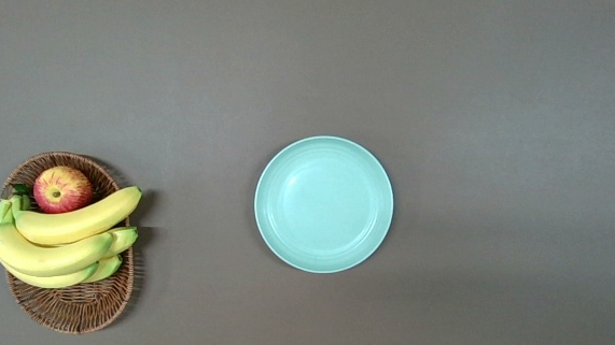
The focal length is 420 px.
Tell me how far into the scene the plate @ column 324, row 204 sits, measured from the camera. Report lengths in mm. Estimated at 624 mm.
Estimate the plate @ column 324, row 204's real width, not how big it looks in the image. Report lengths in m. Around 0.200 m across.
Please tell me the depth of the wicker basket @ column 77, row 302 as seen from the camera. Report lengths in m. About 0.666 m.
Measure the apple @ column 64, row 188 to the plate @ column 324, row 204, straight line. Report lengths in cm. The distance is about 37.1 cm.
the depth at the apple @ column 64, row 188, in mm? Roughly 577 mm.
